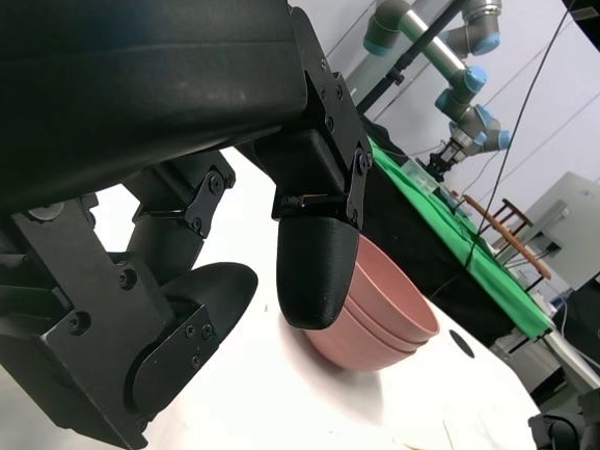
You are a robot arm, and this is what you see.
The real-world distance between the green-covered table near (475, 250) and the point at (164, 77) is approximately 1166 mm.
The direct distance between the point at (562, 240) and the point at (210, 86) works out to 1795 mm.
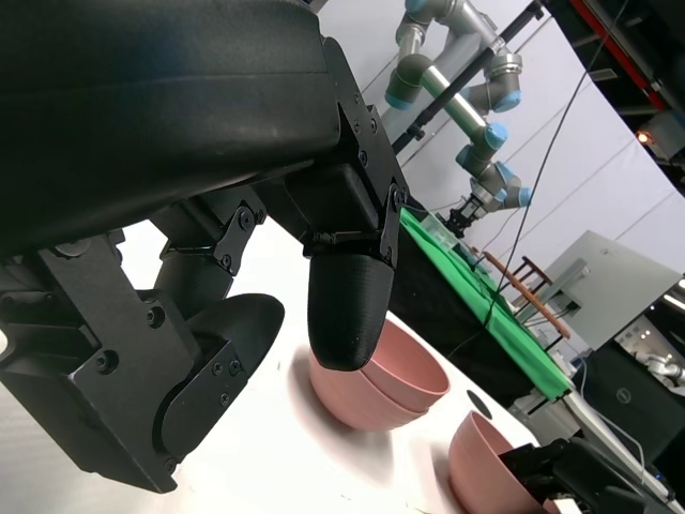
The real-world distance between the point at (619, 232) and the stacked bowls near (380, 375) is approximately 2432 mm.
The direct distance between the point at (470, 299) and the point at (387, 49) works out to 1382 mm.
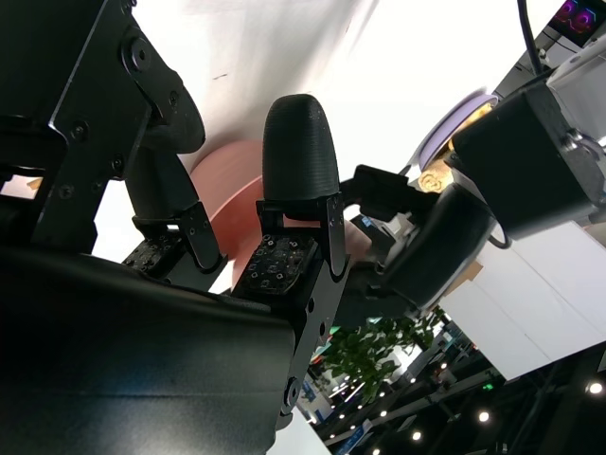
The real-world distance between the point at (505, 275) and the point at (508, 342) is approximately 501 mm.
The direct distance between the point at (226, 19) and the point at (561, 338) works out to 2437 mm.
